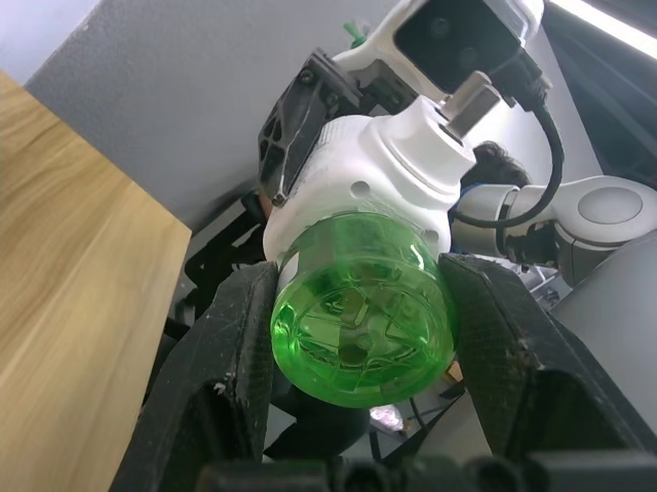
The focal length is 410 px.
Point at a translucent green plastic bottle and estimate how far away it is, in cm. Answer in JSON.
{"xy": [363, 323], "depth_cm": 8.9}
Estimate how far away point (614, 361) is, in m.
0.214
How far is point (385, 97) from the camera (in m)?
0.180
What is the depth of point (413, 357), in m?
0.091
